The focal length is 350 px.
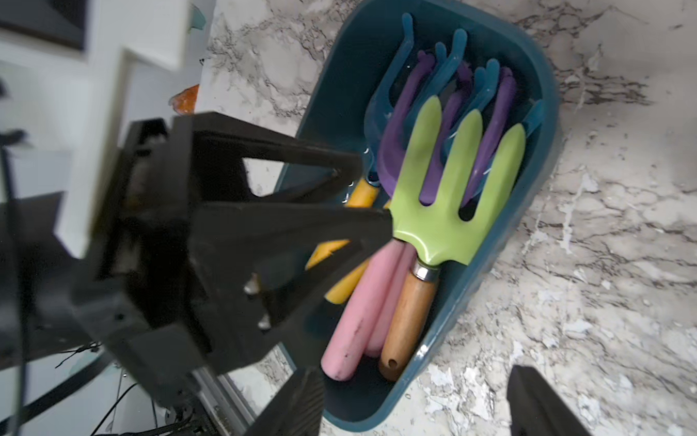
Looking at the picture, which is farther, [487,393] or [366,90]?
[366,90]

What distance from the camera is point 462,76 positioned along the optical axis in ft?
0.693

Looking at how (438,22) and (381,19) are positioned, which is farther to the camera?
(381,19)

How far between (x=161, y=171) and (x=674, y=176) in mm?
231

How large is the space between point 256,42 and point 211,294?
1.284ft

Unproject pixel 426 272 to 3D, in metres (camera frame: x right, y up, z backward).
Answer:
(0.053, -0.033, -0.225)

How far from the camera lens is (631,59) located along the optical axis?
6.39 inches

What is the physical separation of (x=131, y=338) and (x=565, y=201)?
0.209 m

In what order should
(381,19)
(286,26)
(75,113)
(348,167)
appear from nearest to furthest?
1. (75,113)
2. (348,167)
3. (381,19)
4. (286,26)

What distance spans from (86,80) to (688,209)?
9.33 inches

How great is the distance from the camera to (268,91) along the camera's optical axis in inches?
16.35

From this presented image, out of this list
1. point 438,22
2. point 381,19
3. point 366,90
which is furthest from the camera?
point 366,90

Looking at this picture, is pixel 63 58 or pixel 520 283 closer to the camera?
pixel 63 58

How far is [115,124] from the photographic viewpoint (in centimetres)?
10.5

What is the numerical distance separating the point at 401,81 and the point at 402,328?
0.164 metres

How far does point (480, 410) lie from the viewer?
0.746 feet

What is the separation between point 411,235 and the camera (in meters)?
0.226

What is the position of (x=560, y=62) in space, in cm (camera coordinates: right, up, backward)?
(13.0, 8.9, -18.9)

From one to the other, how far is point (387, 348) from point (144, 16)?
223 millimetres

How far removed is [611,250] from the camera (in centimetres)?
17.2

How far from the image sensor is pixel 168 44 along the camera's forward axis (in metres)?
0.085

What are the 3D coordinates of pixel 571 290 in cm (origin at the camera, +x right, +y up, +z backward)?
(13.1, -3.9, -18.7)

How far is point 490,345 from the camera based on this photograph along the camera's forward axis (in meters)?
0.222
